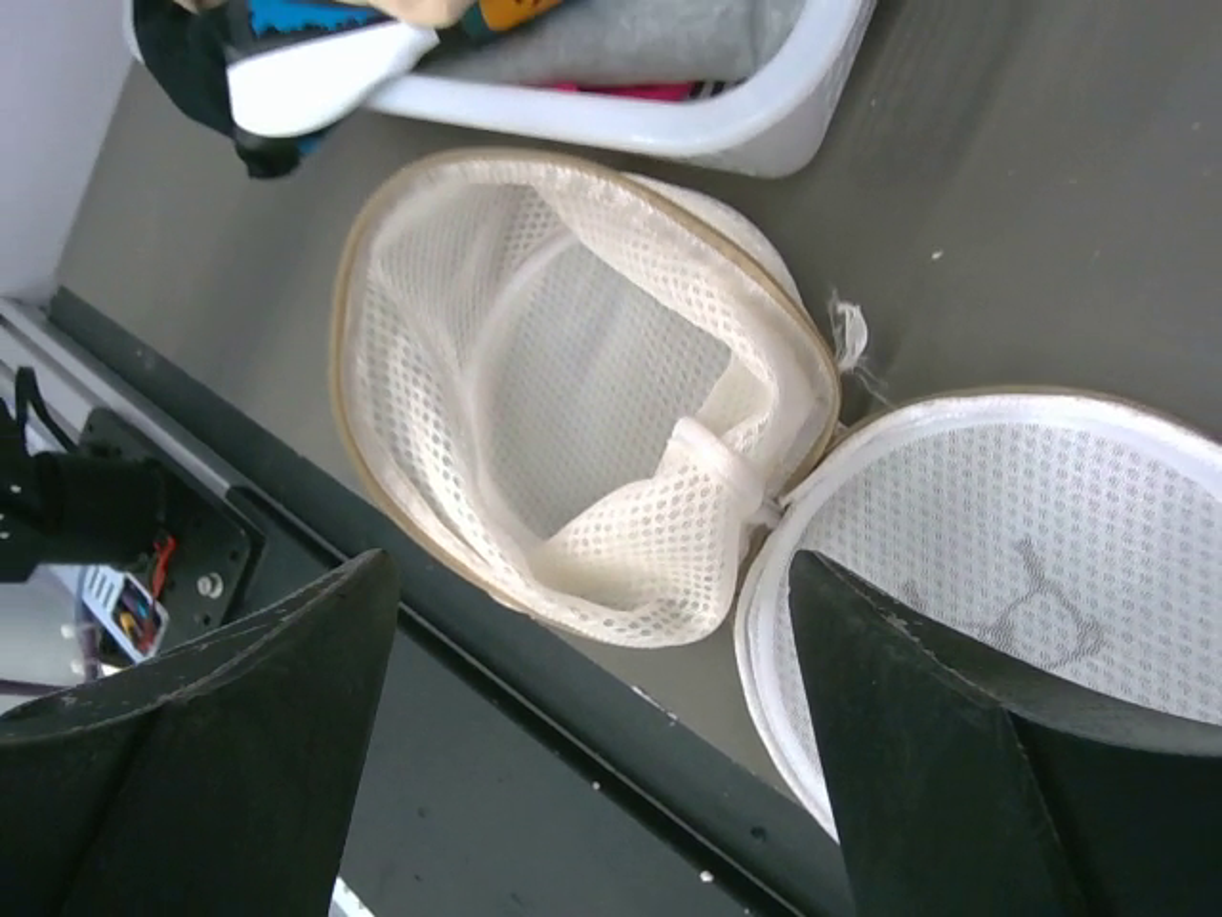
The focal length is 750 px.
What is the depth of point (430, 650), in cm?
34.5
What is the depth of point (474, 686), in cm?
33.1
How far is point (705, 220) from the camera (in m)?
0.212
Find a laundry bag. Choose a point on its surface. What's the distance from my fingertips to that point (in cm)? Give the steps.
Where the fingertips would meet: at (592, 566), depth ~ 14.9 cm
Laundry bag: at (573, 409), depth ~ 28.8 cm
Forward = object depth - fingertip depth = 28.8 - 14.9 = 13.9 cm
Right of the fingertips ~ -1.1 cm
Down from the fingertips ~ -4.1 cm
Straight-line distance = sqrt(forward**2 + right**2 + down**2) = sqrt(13.9**2 + (-1.1)**2 + (-4.1)**2) = 14.5 cm
